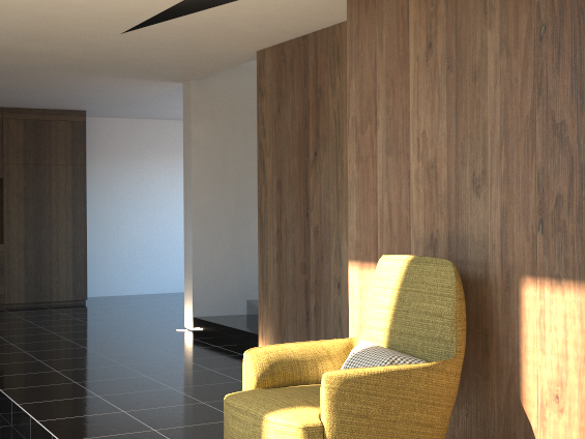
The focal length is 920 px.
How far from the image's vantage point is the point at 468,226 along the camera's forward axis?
4.35 meters

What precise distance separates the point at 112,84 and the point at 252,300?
2.83 m

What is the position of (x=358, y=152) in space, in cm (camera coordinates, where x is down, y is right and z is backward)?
(-37, 37, -515)

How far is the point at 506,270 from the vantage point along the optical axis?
413 cm

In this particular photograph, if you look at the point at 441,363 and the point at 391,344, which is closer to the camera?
the point at 441,363

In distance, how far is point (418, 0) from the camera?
4.65 metres

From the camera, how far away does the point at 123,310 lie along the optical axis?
1189cm

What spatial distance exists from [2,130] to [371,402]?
959cm

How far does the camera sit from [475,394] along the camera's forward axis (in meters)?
4.32

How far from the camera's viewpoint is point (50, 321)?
10717mm

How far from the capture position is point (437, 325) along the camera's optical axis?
13.4ft

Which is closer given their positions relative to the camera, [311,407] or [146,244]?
[311,407]

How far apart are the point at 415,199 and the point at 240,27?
279 cm

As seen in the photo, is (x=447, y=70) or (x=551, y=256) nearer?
(x=551, y=256)

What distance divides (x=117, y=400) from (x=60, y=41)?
2.99 m

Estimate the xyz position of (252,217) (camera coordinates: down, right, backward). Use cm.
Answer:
(-2, -44, -1006)

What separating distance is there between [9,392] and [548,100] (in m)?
4.47

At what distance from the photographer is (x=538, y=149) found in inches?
155

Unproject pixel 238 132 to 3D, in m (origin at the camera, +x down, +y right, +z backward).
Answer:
(-0.96, -0.59, -10.01)

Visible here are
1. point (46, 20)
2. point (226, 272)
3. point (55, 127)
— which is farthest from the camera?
point (55, 127)

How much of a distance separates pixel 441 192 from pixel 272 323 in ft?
11.7

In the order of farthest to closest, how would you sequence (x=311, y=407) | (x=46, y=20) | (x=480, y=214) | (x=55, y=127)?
(x=55, y=127) > (x=46, y=20) > (x=480, y=214) > (x=311, y=407)

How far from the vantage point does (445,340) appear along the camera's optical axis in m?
4.06
